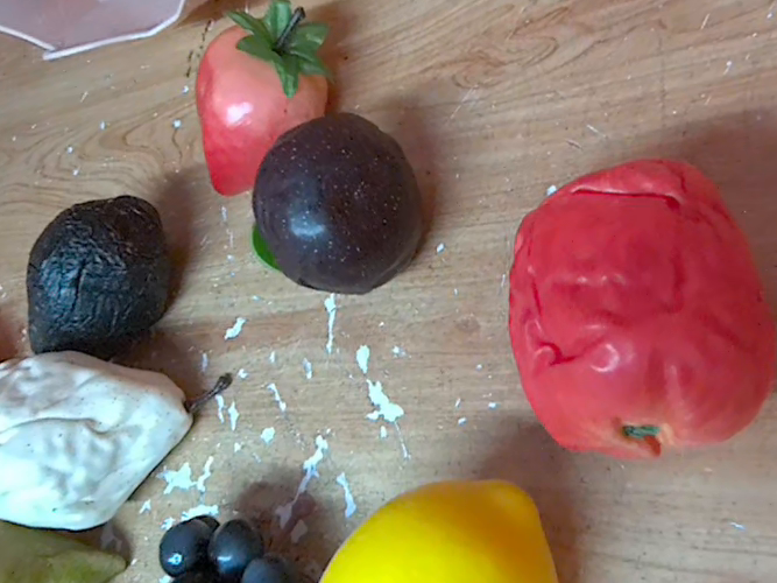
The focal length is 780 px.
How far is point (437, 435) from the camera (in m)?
0.28
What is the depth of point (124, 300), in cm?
33.6
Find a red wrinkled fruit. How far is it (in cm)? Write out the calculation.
Pixel: (638, 302)
Edge pixels: (511, 346), (759, 279)
Apparent size = √((759 - 511)² + (346 - 279)²) = 257 px
Physical size ≈ 6.5 cm
Distance from the camera = focal length × physical size / apparent size = 780 × 6.5 / 257 = 19.7 cm
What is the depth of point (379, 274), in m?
0.28
